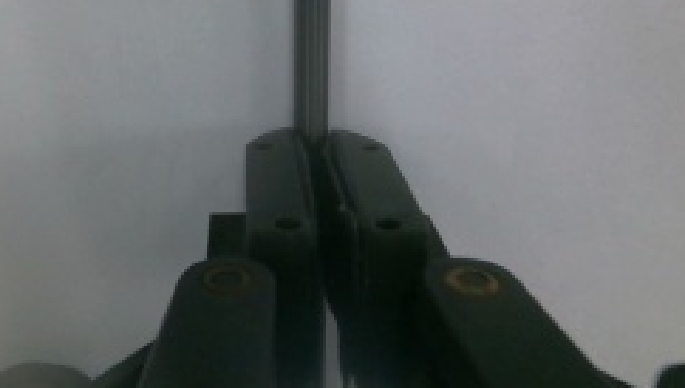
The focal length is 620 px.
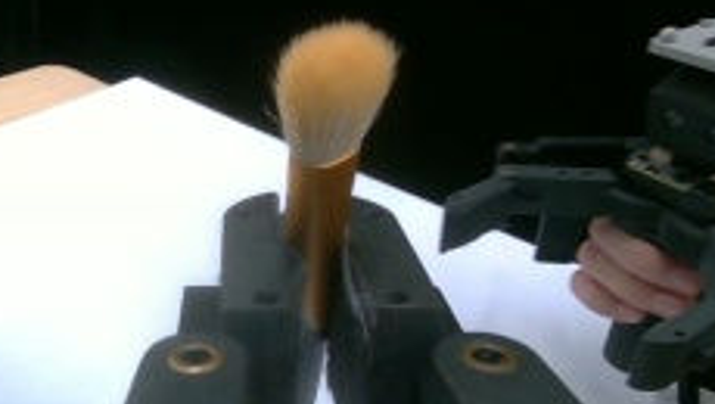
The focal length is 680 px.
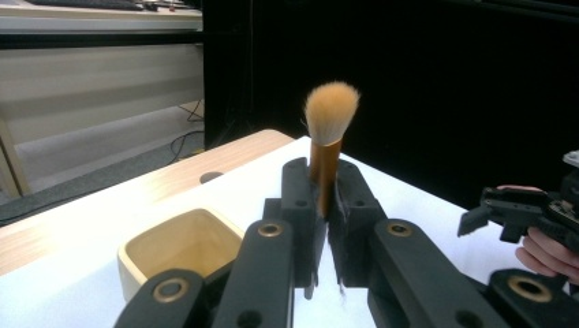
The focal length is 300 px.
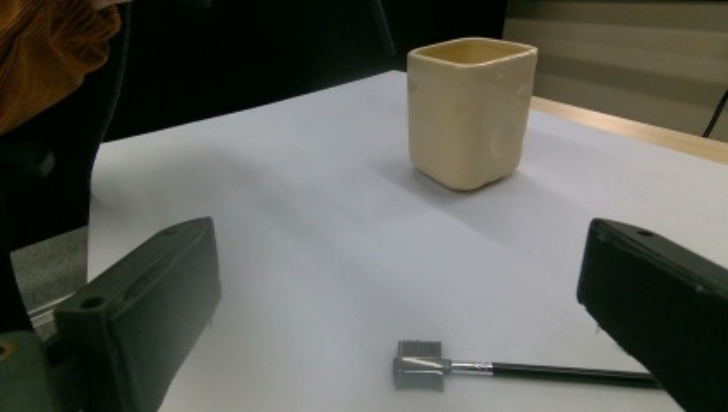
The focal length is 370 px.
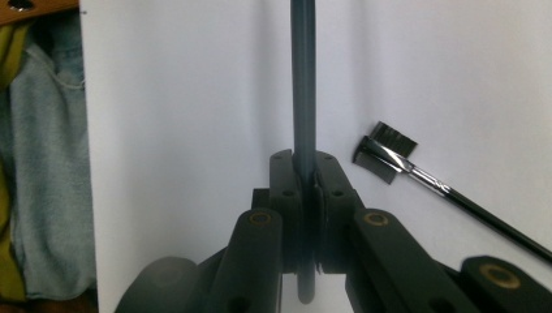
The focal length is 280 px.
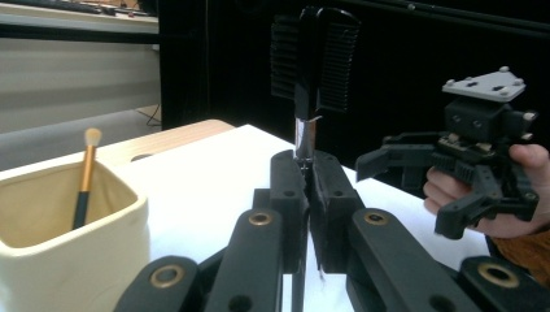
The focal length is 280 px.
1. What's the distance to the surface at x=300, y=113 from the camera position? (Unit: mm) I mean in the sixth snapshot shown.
92 millimeters
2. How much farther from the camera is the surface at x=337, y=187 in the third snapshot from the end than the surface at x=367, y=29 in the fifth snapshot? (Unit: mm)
199 millimeters
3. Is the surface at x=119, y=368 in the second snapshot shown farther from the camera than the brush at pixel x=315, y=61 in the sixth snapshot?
yep
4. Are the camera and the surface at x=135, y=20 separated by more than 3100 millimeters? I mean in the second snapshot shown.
nope
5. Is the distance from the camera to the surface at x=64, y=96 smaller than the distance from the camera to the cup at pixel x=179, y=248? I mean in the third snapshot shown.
nope
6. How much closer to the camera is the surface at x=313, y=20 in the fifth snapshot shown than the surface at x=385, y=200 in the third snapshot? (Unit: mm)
433 millimeters
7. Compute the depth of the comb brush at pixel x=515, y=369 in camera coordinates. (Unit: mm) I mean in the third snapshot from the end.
184 millimeters
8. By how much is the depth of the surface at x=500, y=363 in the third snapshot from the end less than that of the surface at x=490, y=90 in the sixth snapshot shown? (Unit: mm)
46 millimeters
